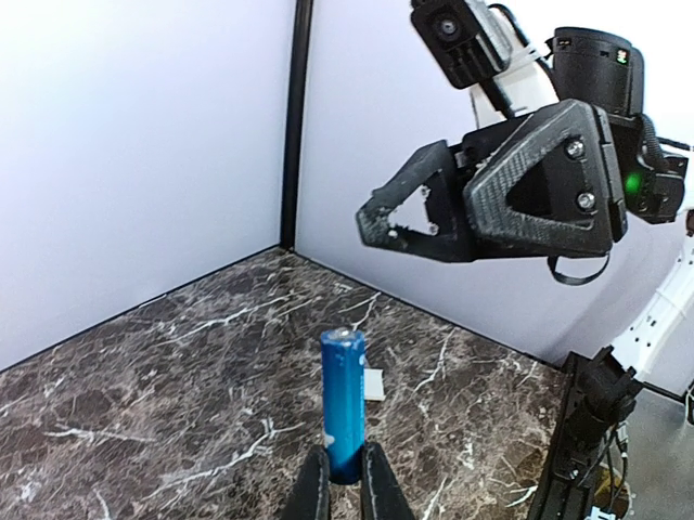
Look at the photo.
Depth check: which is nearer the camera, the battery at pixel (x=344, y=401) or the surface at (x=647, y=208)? The battery at pixel (x=344, y=401).
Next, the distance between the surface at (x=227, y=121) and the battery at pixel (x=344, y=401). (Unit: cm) Around 73.7 cm.
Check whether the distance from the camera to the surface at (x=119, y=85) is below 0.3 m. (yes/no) No.
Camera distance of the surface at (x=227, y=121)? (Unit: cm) Around 70.8 cm.
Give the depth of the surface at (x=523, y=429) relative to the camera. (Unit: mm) Around 459 mm.
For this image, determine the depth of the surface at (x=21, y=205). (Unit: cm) Around 42.0 cm.
